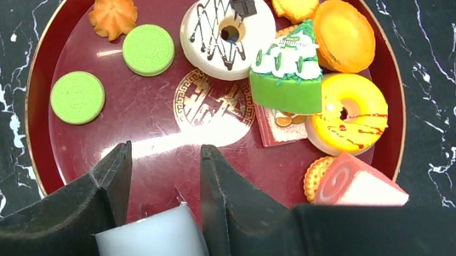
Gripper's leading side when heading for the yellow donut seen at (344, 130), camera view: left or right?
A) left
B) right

B

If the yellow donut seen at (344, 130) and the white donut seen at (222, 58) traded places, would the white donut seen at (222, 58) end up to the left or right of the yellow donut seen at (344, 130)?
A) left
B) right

B

